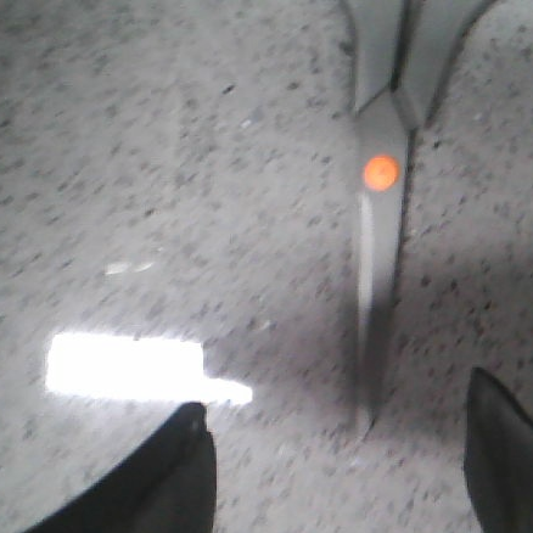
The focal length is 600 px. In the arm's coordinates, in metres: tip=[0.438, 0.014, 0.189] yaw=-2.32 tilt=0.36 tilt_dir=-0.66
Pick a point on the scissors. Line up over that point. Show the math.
Scissors: at (402, 63)
Going straight down, the gripper lands at: (353, 379)
Error right in the picture: about 0.018 m
Error up in the picture: about 0.096 m
Picture right, in the arm's axes = (cos(yaw), sin(yaw)) = (cos(-2.32), sin(-2.32)) = (-0.681, -0.732)
Picture up, in the arm's axes = (-sin(yaw), cos(yaw)) = (0.732, -0.681)
Move = error right * picture right + error up * picture up = 0.018 * (-0.681, -0.732) + 0.096 * (0.732, -0.681) = (0.058, -0.079) m
Target = tip + move = (0.438, 0.014) + (0.058, -0.079) = (0.496, -0.065) m
Length of the move = sqrt(0.058^2 + (-0.079)^2) = 0.098 m
Already lined up (within 0.02 m)? 0.098 >= 0.02, so no
